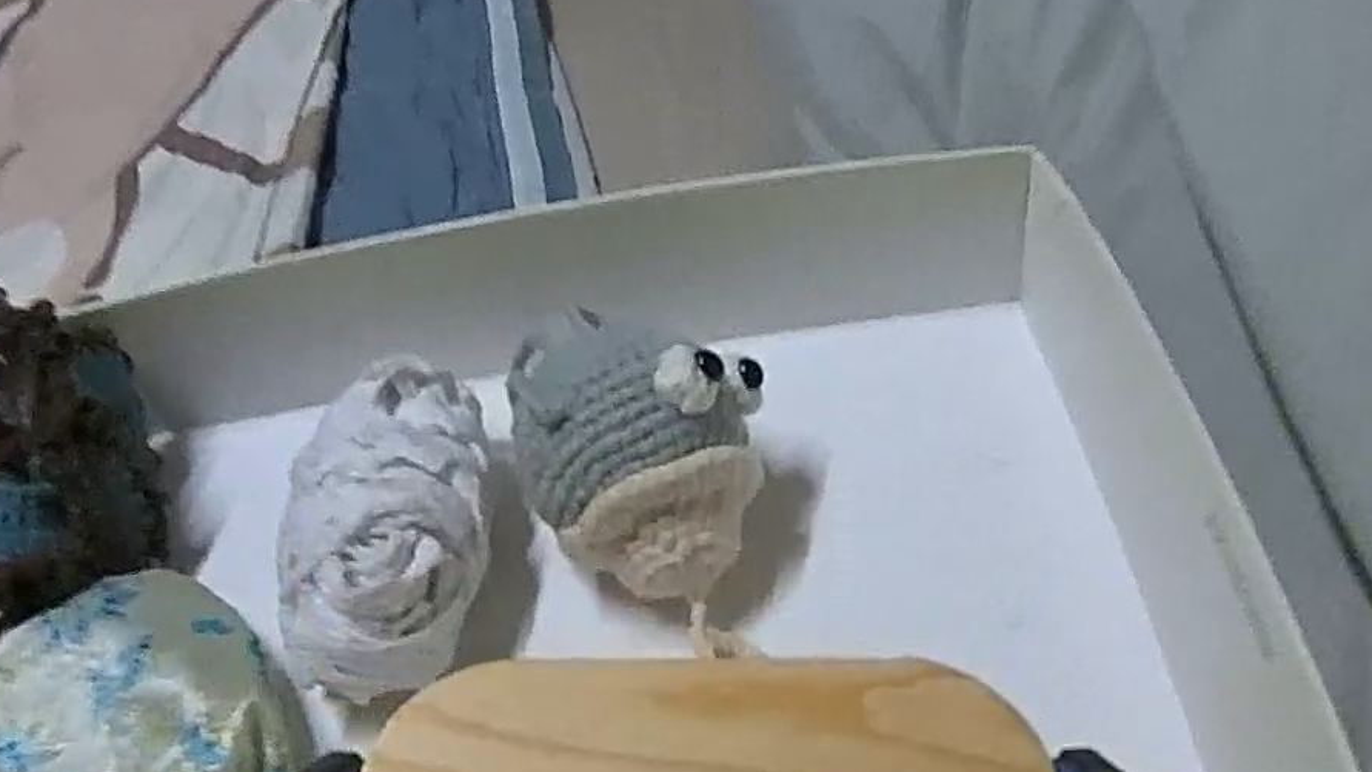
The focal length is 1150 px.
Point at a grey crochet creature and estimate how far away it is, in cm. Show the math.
Position in the image: (638, 459)
Opposite edges: (514, 434), (746, 507)
Size in the image = √((746 - 514)² + (507 - 434)²) = 243 px
Actual size ≈ 5.1 cm
Depth = focal length · actual size / size in the image = 1150 · 5.1 / 243 = 24.1 cm
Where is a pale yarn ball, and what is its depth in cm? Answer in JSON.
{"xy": [382, 543], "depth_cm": 22.4}
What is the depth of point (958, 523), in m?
0.264
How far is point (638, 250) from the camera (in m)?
0.290
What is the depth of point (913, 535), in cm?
26.3
